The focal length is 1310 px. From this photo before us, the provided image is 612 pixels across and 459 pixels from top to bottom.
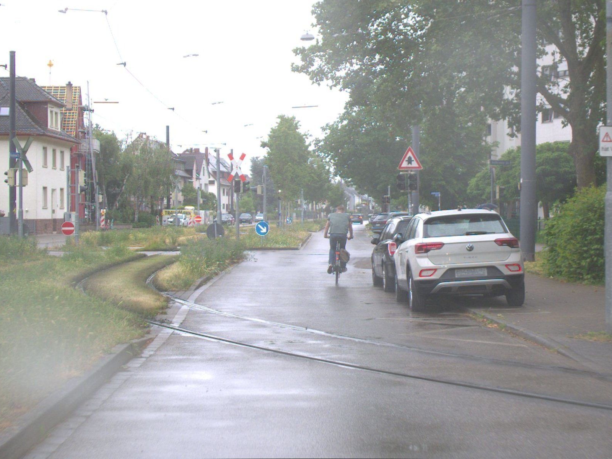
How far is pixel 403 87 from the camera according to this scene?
42.8 meters

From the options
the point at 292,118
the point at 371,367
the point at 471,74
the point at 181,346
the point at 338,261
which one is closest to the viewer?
the point at 371,367

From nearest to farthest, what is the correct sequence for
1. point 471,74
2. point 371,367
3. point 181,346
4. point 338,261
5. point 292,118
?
point 371,367 < point 181,346 < point 338,261 < point 471,74 < point 292,118

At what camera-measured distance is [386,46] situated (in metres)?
45.7

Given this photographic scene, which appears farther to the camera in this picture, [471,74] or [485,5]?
[471,74]

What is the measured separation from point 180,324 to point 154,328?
89cm

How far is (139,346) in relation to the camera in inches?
531

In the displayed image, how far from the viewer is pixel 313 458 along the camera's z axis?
8.12 metres

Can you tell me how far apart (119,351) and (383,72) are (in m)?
34.4

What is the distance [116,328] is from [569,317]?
7018 mm

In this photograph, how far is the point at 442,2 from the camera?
39.7 metres

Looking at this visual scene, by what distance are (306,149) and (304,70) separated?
23291 millimetres

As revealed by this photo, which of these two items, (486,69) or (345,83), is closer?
(486,69)

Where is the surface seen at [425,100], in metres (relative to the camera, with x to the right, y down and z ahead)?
(4.09, -4.35, 44.64)

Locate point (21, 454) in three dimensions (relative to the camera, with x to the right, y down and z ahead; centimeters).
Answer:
(-170, 134, 784)

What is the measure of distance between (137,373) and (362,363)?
7.65 ft

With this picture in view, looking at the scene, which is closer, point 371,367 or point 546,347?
point 371,367

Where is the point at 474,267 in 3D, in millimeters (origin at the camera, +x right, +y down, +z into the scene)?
(2541, 574, 19780)

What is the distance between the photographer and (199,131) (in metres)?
55.6

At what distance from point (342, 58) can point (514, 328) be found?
28609mm

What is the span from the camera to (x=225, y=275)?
29.0 m

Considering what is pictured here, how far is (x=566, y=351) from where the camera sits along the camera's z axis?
1408 centimetres

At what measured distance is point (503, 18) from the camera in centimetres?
3842
